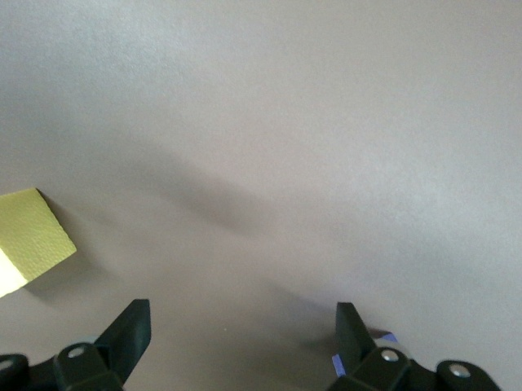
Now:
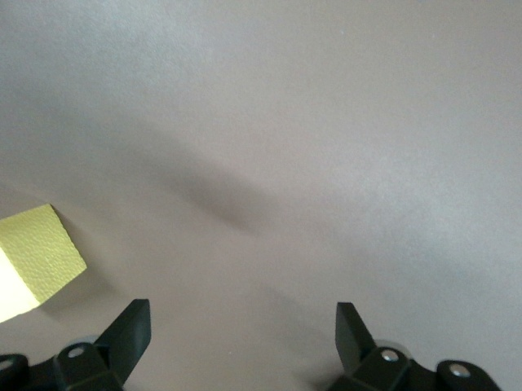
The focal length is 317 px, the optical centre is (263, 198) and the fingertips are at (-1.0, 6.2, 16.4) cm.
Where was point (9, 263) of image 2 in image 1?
out of view
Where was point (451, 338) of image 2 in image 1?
[451, 329]
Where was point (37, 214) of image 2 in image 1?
[23, 197]
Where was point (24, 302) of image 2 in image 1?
[12, 280]
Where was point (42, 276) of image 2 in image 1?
[30, 256]
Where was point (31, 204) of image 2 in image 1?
[15, 187]
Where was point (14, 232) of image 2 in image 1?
out of view
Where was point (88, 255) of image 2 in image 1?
[77, 238]
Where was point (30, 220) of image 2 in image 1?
[15, 202]
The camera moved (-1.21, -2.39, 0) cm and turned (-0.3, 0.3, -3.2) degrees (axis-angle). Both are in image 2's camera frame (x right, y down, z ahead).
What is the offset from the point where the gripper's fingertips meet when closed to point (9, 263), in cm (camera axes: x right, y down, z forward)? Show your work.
In image 1: out of view, so can't triangulate
Depth ~ 19.6 cm
Right of the camera ~ -15.9 cm
Down from the camera ~ 4.0 cm
Offset = (right, down, depth) - fingertips = (-15.9, 4.0, 19.6) - (-1.0, 6.2, 16.4) = (-14.9, -2.2, 3.2) cm
If I closed now, would that point be between the fingertips? no
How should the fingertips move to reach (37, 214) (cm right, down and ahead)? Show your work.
In image 1: (23, 197)
Lens distortion: small
With the camera's turn undone = (23, 197) rotated by (0.3, -0.3, 3.2) degrees = (21, 182)
Disparity in y = 182 - 214 = -32 px
Pixels from centre = 182 - 198 = -16 px
Depth = (focal length * move down - pixels from centre * move ahead) / disparity = (317 * (-2.39) - (-16) * 0) / (-32) = (-757.63 - 0) / (-32) = -757.63 / (-32) = 23.7 cm
Right of the camera ~ -17.1 cm
Down from the camera ~ 1.2 cm
Offset = (right, down, depth) - fingertips = (-17.1, 1.2, 23.7) - (-1.0, 6.2, 16.4) = (-16.1, -5.0, 7.3) cm
If I closed now, would that point be between the fingertips? no
